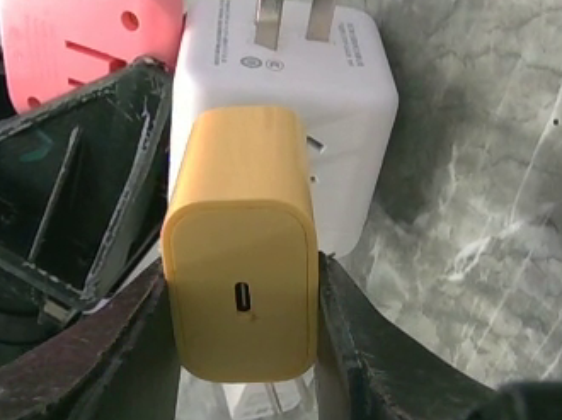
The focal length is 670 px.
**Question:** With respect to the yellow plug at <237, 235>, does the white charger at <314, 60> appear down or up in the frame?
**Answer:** up

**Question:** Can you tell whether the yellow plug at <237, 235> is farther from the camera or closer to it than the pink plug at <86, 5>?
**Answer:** closer

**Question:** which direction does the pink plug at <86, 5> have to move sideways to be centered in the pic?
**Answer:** right

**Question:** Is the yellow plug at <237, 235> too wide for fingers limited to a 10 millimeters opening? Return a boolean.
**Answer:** true

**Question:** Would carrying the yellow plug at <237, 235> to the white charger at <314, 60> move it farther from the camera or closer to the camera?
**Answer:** farther

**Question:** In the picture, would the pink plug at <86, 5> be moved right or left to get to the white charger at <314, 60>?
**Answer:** right

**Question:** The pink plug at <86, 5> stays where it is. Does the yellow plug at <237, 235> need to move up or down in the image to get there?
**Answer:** up

